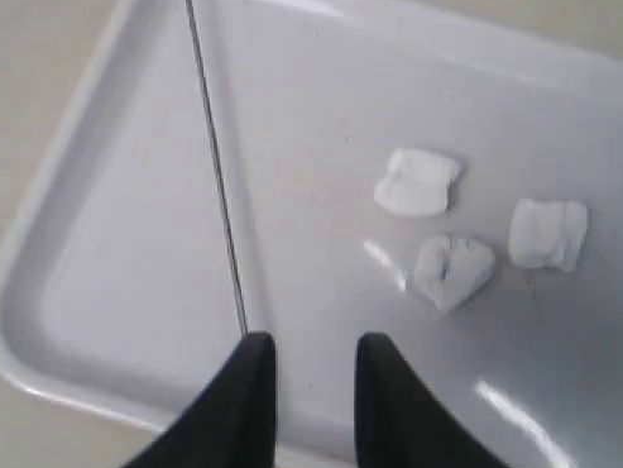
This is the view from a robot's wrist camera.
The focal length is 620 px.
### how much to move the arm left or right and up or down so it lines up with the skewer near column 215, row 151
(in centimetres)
left by 4.0, up by 0.7

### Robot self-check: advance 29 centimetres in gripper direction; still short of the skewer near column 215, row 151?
no

